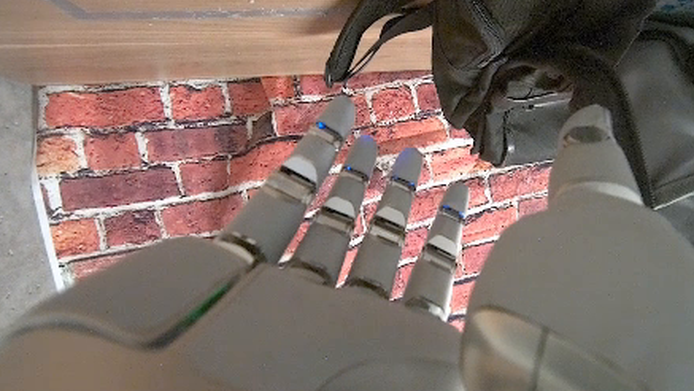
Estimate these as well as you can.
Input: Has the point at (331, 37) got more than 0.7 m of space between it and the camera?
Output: no
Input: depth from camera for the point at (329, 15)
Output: 0.463 m
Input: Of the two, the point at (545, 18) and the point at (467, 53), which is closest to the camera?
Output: the point at (545, 18)
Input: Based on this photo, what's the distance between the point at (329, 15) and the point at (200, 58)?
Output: 0.241 m
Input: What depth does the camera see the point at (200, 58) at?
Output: 0.599 m
